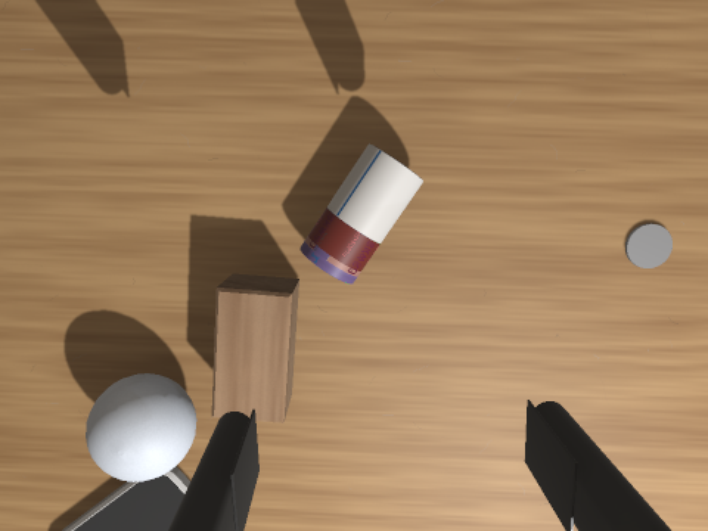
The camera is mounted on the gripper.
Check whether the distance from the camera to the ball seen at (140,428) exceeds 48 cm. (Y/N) N.
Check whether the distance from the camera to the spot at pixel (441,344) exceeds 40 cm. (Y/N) N.
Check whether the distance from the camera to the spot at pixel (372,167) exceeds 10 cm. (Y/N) Y.
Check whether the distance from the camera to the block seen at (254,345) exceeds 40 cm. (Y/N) N.
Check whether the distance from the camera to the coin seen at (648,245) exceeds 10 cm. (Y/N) Y.
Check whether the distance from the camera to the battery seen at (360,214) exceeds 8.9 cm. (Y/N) Y.
